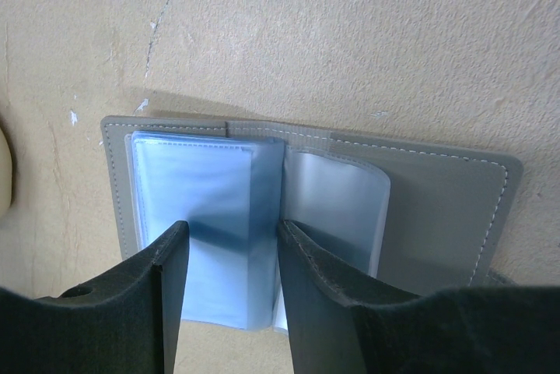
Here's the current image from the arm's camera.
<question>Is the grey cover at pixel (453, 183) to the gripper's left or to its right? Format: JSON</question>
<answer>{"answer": "right"}</answer>
